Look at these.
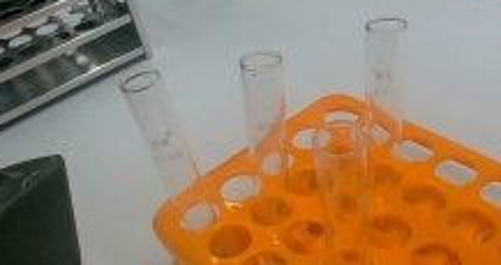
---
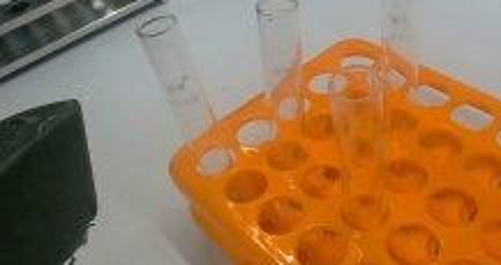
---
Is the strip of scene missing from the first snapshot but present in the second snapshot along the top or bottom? Bottom
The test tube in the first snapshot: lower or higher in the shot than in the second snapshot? Lower
